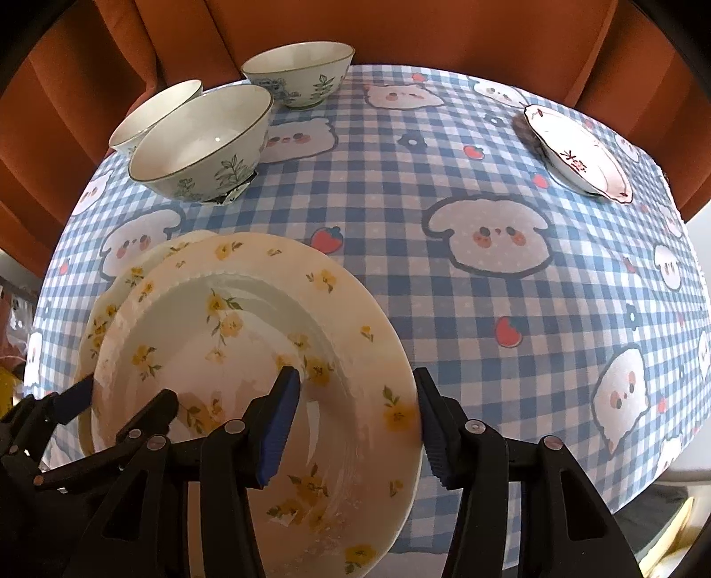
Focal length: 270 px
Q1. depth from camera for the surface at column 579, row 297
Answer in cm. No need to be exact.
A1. 17 cm

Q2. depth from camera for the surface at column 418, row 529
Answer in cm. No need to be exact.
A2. 12 cm

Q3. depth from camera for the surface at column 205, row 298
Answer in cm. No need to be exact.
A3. 14 cm

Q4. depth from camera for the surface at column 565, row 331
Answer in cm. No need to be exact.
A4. 16 cm

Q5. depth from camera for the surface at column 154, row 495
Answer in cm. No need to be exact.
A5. 4 cm

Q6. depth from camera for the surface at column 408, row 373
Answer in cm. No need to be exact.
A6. 10 cm

